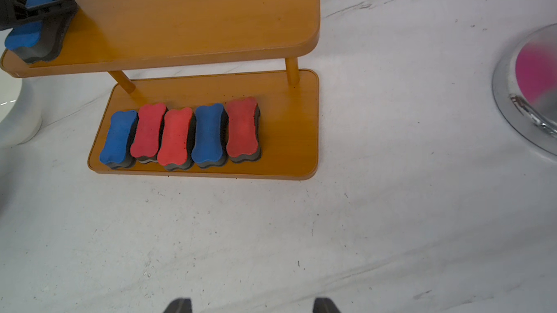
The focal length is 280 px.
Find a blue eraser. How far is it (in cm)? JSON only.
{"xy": [114, 156], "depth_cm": 33.6}
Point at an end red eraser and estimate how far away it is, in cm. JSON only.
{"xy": [144, 148], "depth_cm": 33.2}
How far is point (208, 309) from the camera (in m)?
0.271
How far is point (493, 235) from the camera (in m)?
0.246
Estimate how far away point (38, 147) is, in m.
0.410
